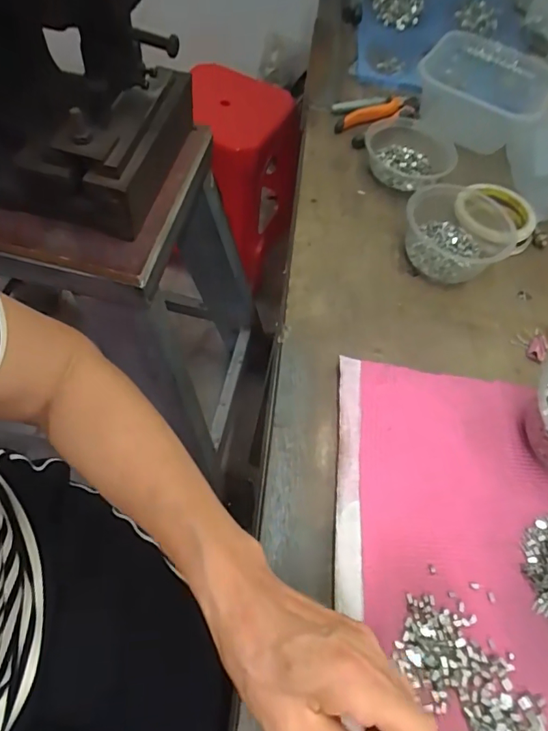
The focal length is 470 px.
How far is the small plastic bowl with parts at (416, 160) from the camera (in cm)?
60.5
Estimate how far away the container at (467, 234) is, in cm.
53.0
